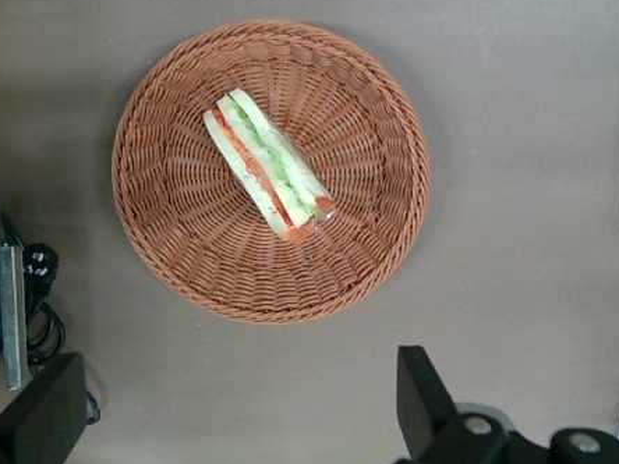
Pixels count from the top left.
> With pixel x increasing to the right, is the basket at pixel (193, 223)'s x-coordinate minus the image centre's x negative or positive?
Negative
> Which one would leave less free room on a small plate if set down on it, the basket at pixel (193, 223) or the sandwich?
The basket
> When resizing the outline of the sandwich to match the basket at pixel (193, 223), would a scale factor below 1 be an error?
Yes
